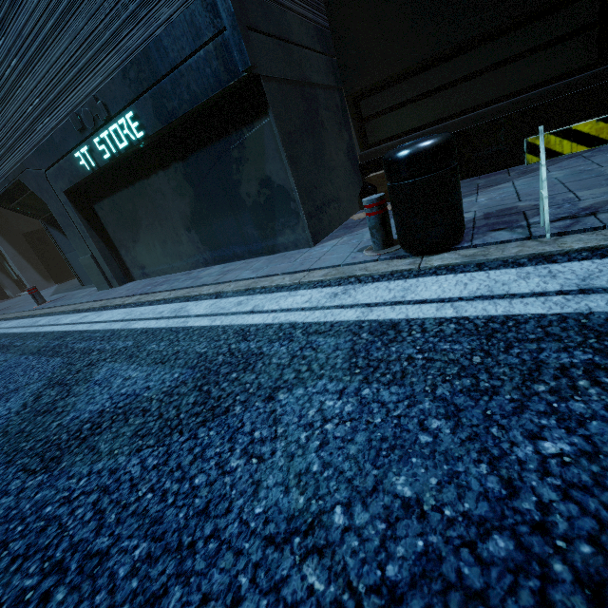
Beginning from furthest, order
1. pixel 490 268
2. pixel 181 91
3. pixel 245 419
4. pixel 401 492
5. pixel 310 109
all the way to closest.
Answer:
1. pixel 310 109
2. pixel 181 91
3. pixel 490 268
4. pixel 245 419
5. pixel 401 492

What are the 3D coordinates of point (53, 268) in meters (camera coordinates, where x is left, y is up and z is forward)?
(11.86, 1.69, 14.40)

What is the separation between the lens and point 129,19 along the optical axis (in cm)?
377

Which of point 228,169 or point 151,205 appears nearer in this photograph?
point 228,169

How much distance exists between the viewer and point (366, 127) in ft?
20.6

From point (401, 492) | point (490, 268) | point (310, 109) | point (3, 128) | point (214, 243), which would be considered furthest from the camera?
point (3, 128)

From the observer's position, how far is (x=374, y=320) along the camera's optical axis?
208cm

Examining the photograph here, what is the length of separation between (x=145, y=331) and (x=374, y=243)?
2763 mm

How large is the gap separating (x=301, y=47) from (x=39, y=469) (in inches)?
223

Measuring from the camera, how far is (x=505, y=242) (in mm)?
2488

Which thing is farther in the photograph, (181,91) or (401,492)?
(181,91)

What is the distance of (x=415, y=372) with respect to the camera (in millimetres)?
1498

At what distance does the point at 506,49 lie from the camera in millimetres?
4855

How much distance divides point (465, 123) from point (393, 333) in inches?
200

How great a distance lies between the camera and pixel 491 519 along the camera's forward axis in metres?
0.87

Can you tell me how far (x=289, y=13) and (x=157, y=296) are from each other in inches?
178

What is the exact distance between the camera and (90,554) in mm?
1168

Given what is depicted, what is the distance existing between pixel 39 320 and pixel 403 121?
867 centimetres

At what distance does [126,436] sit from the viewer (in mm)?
1780

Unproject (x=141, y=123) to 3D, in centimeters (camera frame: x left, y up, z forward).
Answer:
(240, 265, 448)

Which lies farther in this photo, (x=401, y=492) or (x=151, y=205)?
(x=151, y=205)

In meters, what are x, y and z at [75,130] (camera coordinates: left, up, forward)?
(3.89, 2.95, 5.18)

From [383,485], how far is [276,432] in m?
0.55
